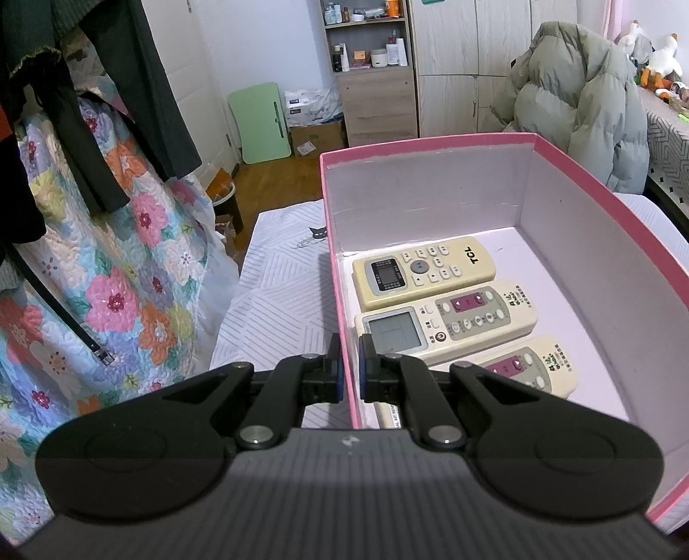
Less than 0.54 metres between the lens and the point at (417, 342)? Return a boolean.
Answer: True
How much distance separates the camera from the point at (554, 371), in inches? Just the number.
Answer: 7.0
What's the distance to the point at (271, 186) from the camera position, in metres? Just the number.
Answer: 1.993
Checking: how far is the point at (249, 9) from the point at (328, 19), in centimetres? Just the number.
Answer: 59.9
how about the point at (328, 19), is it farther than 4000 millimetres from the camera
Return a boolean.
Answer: False
